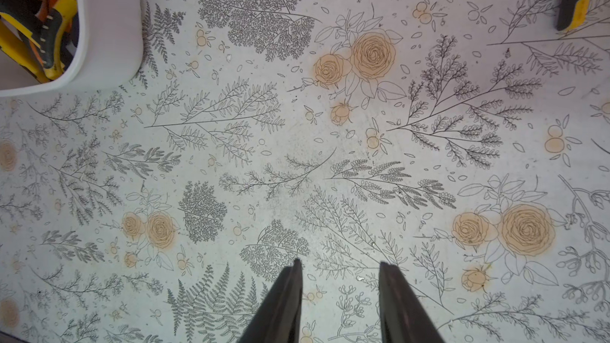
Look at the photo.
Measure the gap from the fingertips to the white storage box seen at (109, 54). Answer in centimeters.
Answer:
roughly 30.7 cm
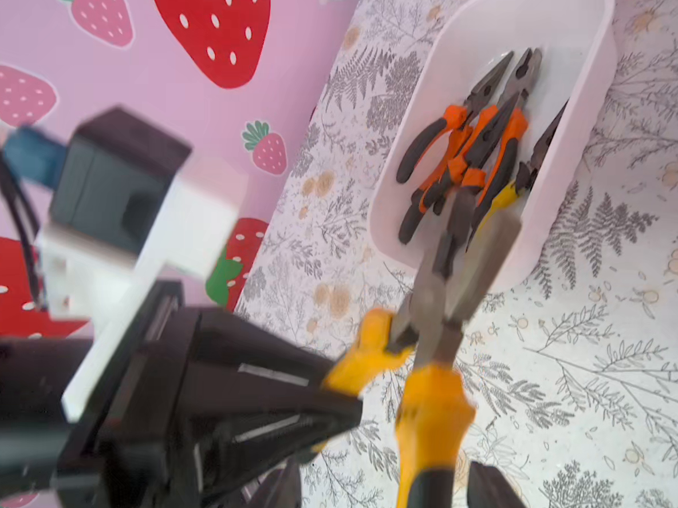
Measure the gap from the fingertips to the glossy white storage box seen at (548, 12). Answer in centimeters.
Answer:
roughly 38.9 cm
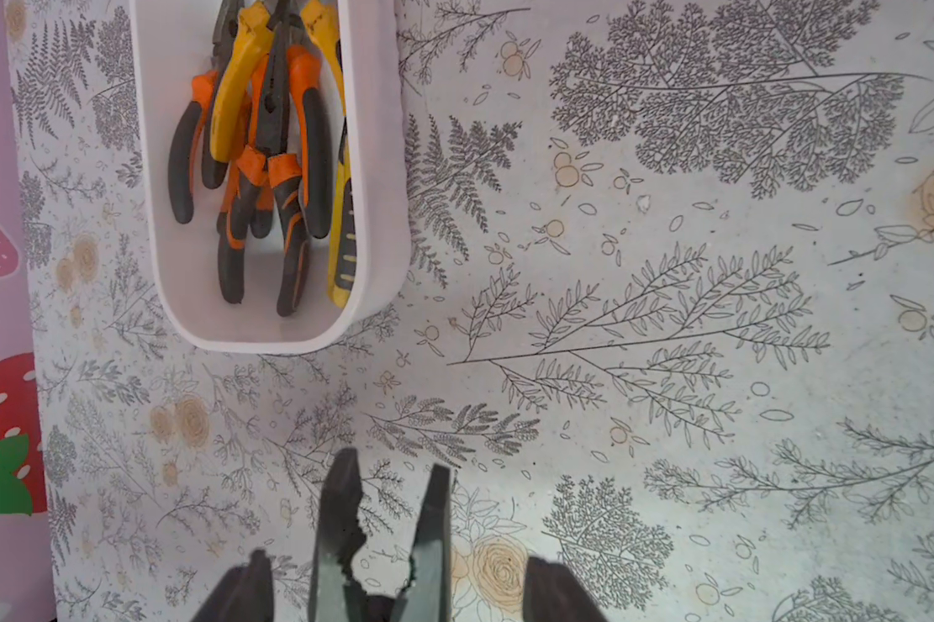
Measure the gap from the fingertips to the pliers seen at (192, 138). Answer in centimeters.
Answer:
roughly 31.3 cm
